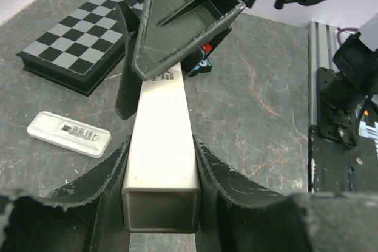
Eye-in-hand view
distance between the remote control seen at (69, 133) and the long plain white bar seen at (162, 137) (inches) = 13.0
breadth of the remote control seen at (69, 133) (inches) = 1.9
